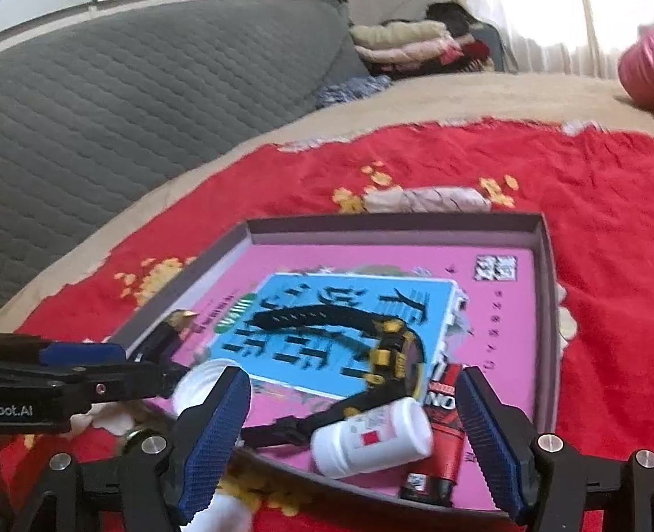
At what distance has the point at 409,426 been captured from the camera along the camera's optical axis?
0.121 meters

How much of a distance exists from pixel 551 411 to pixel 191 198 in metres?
0.627

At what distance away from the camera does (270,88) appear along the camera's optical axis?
1.172 m

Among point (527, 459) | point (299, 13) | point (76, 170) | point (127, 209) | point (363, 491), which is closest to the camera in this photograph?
point (527, 459)

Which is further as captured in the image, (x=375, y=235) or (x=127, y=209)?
(x=127, y=209)

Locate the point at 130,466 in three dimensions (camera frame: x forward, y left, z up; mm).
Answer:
(63, 46, -45)

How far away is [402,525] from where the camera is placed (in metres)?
0.120

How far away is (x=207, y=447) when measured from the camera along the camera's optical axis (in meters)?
0.078

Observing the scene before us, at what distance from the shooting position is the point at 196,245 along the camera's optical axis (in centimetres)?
43.0

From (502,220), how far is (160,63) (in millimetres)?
1002

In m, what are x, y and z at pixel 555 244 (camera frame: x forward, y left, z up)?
(0.251, -0.189, 0.020)

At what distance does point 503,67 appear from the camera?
206.6 cm

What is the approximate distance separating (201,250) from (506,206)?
1.153 ft

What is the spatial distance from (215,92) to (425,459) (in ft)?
3.708

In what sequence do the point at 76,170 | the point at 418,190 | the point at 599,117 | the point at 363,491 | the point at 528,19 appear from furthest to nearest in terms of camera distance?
the point at 528,19 > the point at 76,170 > the point at 599,117 > the point at 418,190 > the point at 363,491

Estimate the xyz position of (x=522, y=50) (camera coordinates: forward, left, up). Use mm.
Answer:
(1961, -1389, 1609)

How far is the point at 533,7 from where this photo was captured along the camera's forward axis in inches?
66.47

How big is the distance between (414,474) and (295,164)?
56.0cm

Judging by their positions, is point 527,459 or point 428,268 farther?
point 428,268

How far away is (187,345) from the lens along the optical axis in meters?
0.267

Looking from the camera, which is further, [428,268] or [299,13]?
[299,13]

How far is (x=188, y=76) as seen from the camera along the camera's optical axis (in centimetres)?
90.2

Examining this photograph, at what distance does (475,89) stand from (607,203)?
3.116 ft
